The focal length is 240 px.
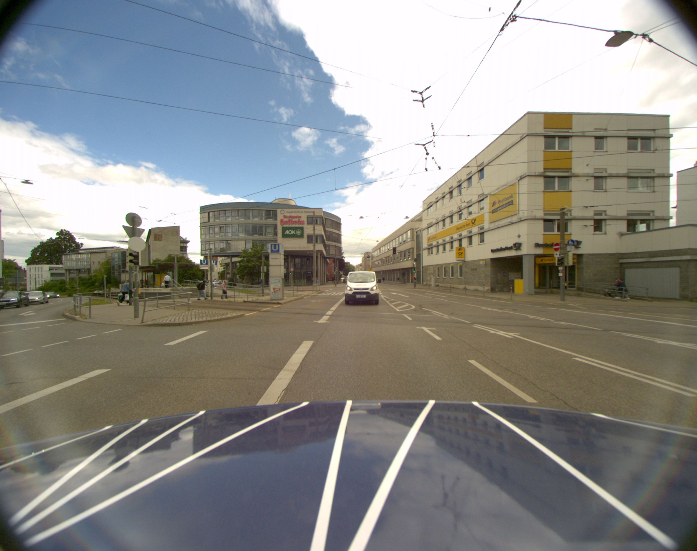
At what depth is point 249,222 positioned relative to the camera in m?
52.3

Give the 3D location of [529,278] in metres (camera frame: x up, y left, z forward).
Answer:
(0.00, -14.78, 20.12)

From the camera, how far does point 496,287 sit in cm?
2484

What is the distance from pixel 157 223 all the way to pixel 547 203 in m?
28.7

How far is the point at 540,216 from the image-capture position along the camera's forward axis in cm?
1987

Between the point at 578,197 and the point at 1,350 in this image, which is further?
the point at 578,197

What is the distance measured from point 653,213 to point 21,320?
43.2m

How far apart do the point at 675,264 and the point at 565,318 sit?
16.2 meters

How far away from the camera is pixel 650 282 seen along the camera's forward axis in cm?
1855

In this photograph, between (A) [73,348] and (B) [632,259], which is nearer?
(A) [73,348]

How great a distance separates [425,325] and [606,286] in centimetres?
2233

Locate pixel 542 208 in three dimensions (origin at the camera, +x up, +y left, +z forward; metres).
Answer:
(5.68, -15.68, 19.90)

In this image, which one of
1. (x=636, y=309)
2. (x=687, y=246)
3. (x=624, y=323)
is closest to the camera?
(x=624, y=323)

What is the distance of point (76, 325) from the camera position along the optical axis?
9.77 metres

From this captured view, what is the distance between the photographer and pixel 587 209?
2016 cm

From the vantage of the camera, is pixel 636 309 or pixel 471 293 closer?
pixel 636 309

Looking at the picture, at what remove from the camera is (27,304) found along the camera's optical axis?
23.8 m

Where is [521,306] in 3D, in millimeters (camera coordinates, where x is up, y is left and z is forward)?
(-1642, -10103, 14434)

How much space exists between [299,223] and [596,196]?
3897 cm

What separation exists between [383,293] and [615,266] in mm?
19401

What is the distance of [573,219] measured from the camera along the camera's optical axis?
19959 mm

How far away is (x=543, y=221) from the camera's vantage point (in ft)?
65.4

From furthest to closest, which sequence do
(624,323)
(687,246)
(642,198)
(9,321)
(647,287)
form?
(642,198) → (647,287) → (687,246) → (9,321) → (624,323)
